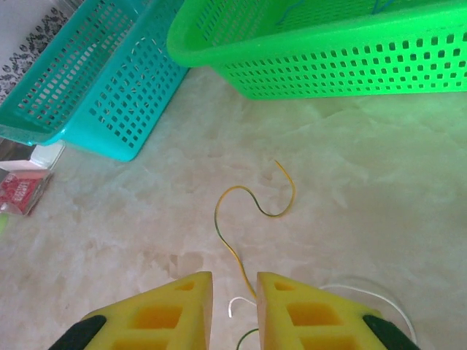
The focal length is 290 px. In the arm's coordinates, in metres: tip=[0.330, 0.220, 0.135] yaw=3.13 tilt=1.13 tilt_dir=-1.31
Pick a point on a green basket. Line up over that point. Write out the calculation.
Green basket: at (317, 47)
Where the gripper would land: (328, 328)
Offset right in the image ~ 0.043 m, ignoring height (the point only appears left of the landing spot because of the viewpoint)
Offset up in the image ~ 0.145 m
Image right, in the arm's axes = (cos(yaw), sin(yaw)) = (cos(3.13), sin(3.13)) = (-1.000, 0.012)
Image up, in the arm's axes = (-sin(yaw), cos(yaw)) = (-0.012, -1.000)
Move = offset right * image right + offset up * image up = 0.043 * (-1.000, 0.012) + 0.145 * (-0.012, -1.000) = (-0.045, -0.144) m
Target = tip + move = (0.330, 0.220) + (-0.045, -0.144) = (0.285, 0.076) m
Distance to move = sqrt((-0.045)**2 + (-0.144)**2) = 0.151 m
Already lined up (within 0.02 m)? 0.151 >= 0.02, so no
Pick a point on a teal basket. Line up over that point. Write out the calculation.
Teal basket: at (96, 92)
Where the gripper would land: (328, 328)
Offset right in the image ~ -0.169 m
Offset up in the image ~ 0.214 m
Image right, in the arm's axes = (cos(yaw), sin(yaw)) = (cos(3.13), sin(3.13)) = (-1.000, 0.012)
Image up, in the arm's axes = (-sin(yaw), cos(yaw)) = (-0.012, -1.000)
Move = offset right * image right + offset up * image up = -0.169 * (-1.000, 0.012) + 0.214 * (-0.012, -1.000) = (0.166, -0.216) m
Target = tip + move = (0.330, 0.220) + (0.166, -0.216) = (0.496, 0.004) m
Distance to move = sqrt(0.166**2 + (-0.216)**2) = 0.272 m
Already lined up (within 0.02 m)? 0.272 >= 0.02, so no
